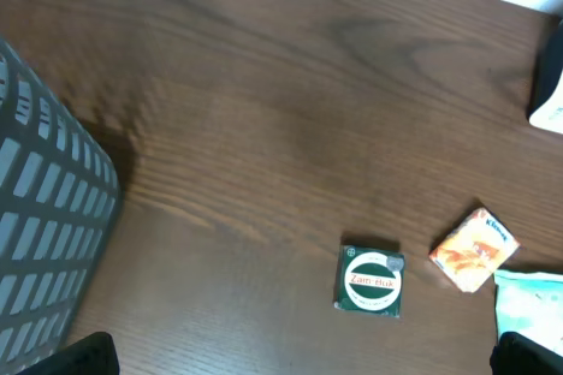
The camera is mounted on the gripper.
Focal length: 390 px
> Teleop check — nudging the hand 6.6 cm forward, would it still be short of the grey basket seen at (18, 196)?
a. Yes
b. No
a
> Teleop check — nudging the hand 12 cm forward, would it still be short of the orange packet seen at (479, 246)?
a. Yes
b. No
a
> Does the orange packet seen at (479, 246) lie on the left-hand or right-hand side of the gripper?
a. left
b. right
b
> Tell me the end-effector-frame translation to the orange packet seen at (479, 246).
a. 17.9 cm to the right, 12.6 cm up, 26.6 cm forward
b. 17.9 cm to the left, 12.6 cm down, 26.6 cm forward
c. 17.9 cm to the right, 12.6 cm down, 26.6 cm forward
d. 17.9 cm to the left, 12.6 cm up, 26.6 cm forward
c
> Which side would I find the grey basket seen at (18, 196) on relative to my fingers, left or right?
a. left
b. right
a
